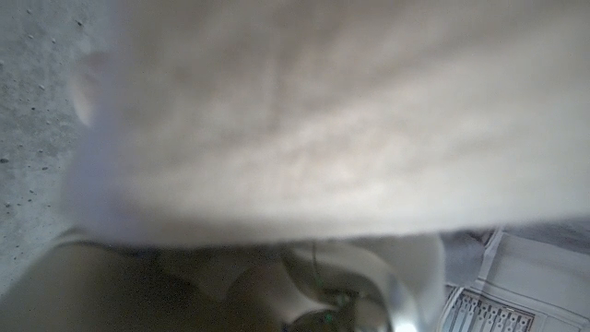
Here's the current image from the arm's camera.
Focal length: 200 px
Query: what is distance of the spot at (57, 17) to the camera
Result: 9.1in
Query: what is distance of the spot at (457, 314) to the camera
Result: 14.0in
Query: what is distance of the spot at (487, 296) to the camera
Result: 13.4in
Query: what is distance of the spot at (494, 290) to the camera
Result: 13.3in
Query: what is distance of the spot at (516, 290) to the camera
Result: 12.9in
